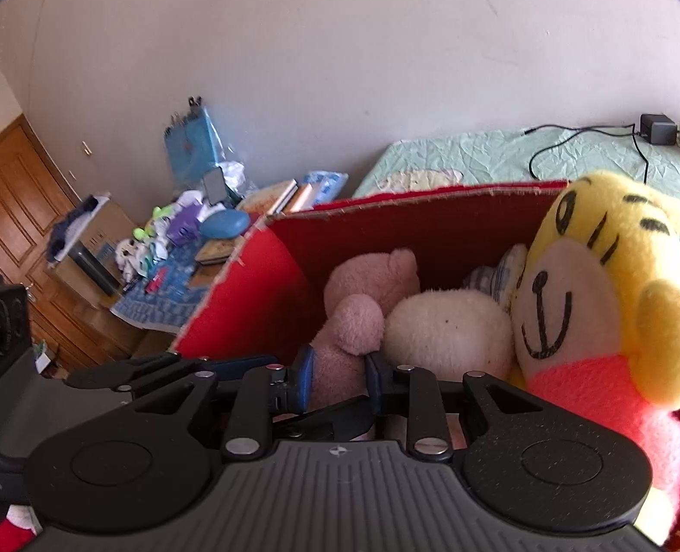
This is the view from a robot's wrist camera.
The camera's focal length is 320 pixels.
the spot at pixel (289, 196) further from lens than the spot at pixel (241, 296)
Return a boolean.
true
For this image, is the spot at pixel (546, 165) less than 70 cm away from the camera? Return a boolean.
true
Under 100 cm from the camera, the spot at pixel (299, 49)? Return a boolean.
true
If I'm looking through this camera, how far away is the spot at pixel (190, 524)?
3.4 cm
What's nearer the camera in this picture, the spot at pixel (139, 193) or the spot at pixel (537, 244)?
the spot at pixel (537, 244)
